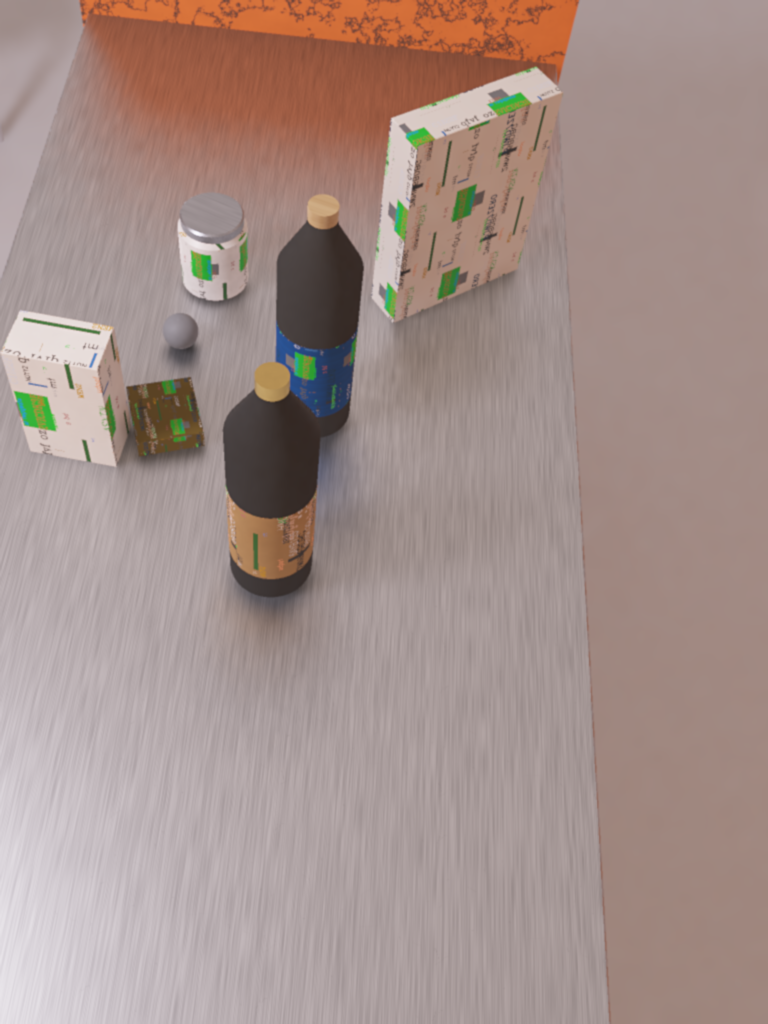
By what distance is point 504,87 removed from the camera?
1233mm

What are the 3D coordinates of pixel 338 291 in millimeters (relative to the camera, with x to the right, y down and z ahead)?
(-45, -218, 1096)

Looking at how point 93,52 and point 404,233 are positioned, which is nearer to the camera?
point 404,233

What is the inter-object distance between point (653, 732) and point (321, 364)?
1041 mm

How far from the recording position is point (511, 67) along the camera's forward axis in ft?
5.586

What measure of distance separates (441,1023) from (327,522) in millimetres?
519

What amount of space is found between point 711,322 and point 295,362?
151.9 centimetres

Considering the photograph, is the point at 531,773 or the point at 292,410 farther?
the point at 531,773

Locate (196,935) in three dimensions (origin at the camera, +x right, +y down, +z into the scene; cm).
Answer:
(-16.6, 37.5, 98.3)

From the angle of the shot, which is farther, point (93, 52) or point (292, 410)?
point (93, 52)

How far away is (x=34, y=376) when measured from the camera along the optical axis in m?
1.128

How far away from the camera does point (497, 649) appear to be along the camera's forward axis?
1.162 m

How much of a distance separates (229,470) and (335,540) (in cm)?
23.4

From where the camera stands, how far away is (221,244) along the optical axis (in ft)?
4.311

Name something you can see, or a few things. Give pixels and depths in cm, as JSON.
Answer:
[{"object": "ball", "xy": [180, 330], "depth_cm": 131.1}, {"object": "bottle", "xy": [271, 485], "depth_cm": 99.5}]

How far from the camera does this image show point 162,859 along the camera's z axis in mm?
1016

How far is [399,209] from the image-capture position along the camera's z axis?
1258 mm

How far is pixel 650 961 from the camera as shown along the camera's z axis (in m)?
1.696
